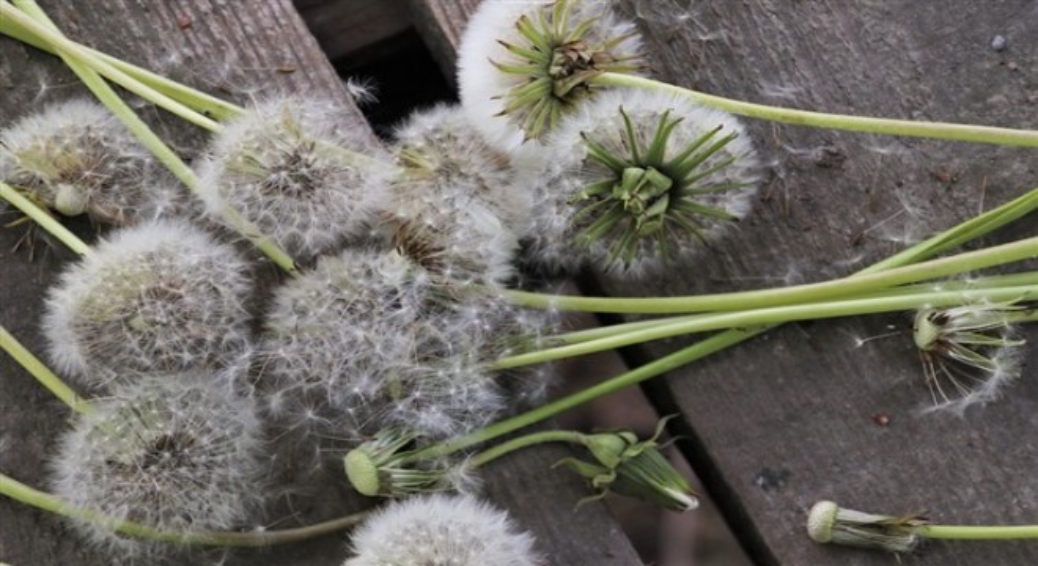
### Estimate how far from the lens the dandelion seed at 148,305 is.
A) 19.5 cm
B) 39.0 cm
B)

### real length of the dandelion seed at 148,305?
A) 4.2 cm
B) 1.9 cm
A)

